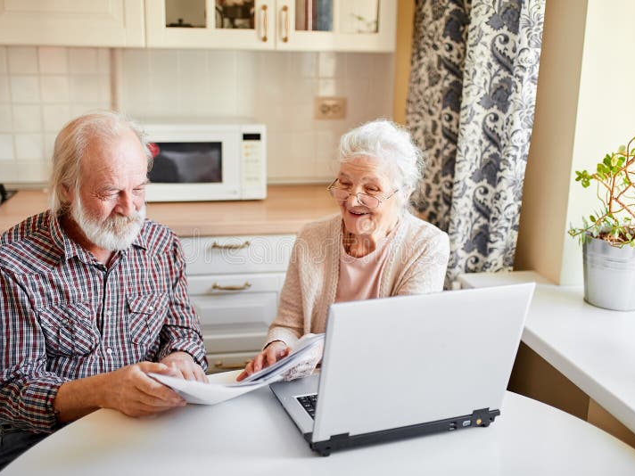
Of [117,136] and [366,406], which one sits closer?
[366,406]

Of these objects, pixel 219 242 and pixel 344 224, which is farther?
pixel 219 242

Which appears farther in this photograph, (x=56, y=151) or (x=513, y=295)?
(x=56, y=151)

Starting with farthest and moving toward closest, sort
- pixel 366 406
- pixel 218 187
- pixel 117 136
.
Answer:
pixel 218 187, pixel 117 136, pixel 366 406

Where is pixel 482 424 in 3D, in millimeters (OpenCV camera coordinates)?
(299, 340, 1221)

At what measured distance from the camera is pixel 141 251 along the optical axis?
1675 mm

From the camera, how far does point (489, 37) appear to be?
2079 mm

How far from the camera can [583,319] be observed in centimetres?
174

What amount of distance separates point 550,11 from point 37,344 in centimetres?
169

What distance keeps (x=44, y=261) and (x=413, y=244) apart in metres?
0.91

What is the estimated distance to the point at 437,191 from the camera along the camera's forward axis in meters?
2.43

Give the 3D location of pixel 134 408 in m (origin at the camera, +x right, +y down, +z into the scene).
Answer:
(-0.34, 0.32, 1.24)

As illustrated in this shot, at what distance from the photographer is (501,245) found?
214 cm

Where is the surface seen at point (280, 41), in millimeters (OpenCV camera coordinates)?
(-140, -742, 2524)

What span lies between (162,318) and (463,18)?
1.44 metres

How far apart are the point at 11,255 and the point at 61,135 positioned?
0.30 metres

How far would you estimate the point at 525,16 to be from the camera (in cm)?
197

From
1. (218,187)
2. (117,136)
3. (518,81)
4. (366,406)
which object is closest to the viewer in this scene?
(366,406)

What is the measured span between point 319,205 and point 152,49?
957 mm

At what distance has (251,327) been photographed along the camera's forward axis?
2506 mm

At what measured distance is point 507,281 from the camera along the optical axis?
2.06 meters

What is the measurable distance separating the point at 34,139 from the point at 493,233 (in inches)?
73.9

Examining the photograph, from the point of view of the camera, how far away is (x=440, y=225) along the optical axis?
2412 millimetres
